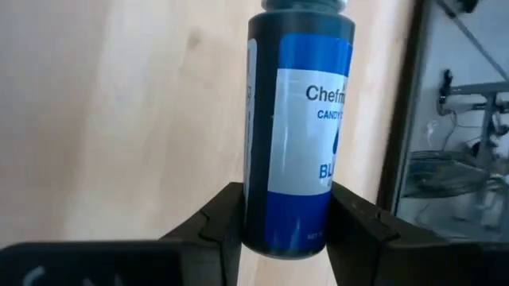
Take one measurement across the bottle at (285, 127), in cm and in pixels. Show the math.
True size ≈ 2.9 cm
Edge pixels: (246, 125), (339, 130)
Apparent size = √((339 - 246)² + (130 - 125)²) = 93 px
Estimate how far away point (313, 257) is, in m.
0.263
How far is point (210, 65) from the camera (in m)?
0.181
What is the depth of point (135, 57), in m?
0.155
